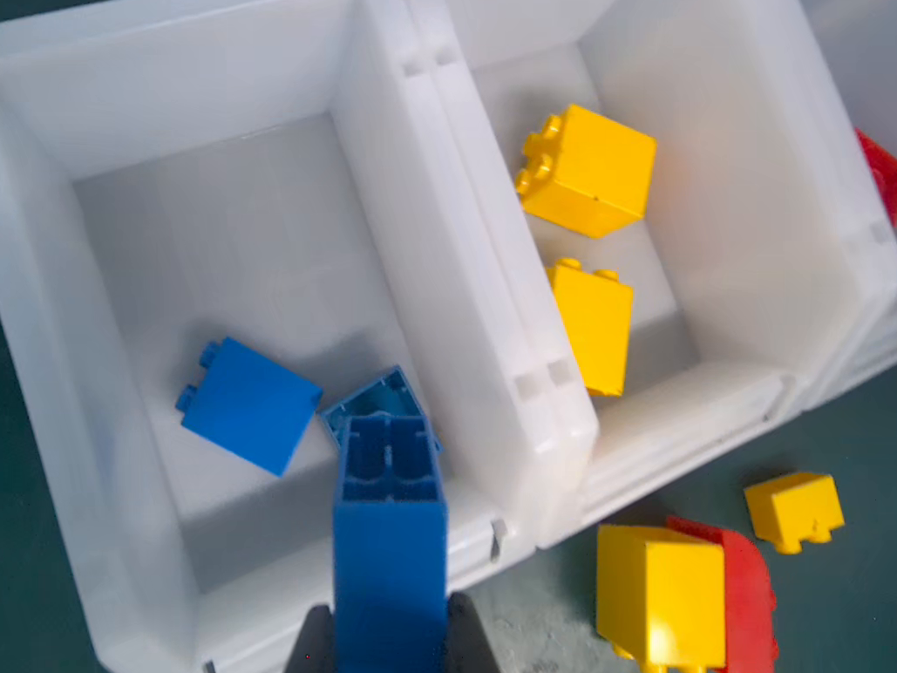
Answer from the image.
In this frame rotated by 180 degrees, is the blue lego near x=251, y=406 to the right or left of the red lego near x=751, y=646?
(a) left
(b) right
b
If the image were rotated 180 degrees, which side of the yellow brick near x=582, y=181 would the red lego near x=751, y=646 be on, left or right?
(a) right
(b) left
b
The arm sets a ruler down so it separates the blue lego near x=251, y=406 from the yellow brick near x=582, y=181. Which side of the ruler is the blue lego near x=251, y=406 on in the image, right or left?
(a) right
(b) left
b
